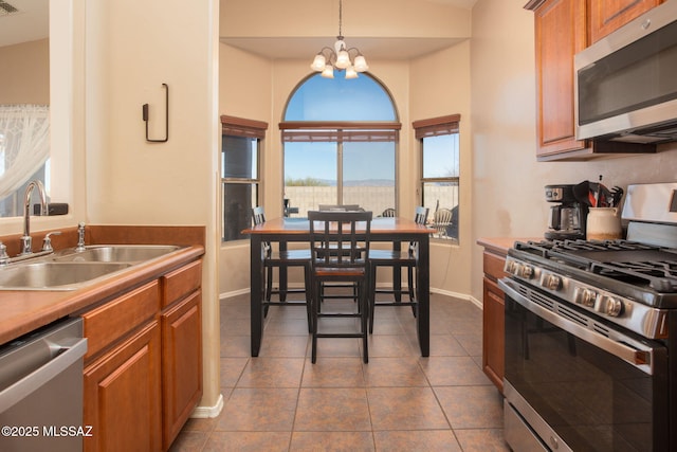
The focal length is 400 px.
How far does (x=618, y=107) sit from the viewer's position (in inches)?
61.3

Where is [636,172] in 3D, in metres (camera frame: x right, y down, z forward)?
(1.41, -0.26, 1.90)

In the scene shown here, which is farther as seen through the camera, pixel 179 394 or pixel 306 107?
pixel 306 107

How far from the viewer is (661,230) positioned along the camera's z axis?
1603 millimetres

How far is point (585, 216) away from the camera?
6.71 feet

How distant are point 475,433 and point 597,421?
88 centimetres

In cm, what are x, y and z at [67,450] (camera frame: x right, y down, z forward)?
(-63, 52, 93)

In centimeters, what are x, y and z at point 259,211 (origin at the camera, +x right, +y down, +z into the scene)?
(-78, -15, 393)

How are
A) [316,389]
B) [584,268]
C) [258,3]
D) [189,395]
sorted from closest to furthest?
1. [584,268]
2. [189,395]
3. [316,389]
4. [258,3]

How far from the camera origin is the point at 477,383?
246 cm

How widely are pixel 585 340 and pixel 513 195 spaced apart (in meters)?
2.44

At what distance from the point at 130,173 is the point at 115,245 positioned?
376 mm

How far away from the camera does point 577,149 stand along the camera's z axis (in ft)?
6.28

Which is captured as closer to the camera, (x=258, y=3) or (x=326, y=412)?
(x=326, y=412)

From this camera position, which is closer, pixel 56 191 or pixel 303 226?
pixel 56 191

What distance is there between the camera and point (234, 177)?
4.85 metres

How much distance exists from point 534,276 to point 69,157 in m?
2.15

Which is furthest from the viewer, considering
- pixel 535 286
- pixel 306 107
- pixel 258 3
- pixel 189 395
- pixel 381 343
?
pixel 306 107

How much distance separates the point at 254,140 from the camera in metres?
5.06

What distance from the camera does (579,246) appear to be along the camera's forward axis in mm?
1607

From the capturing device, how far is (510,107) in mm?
3492

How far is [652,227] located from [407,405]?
4.79ft

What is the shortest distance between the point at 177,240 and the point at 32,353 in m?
1.23
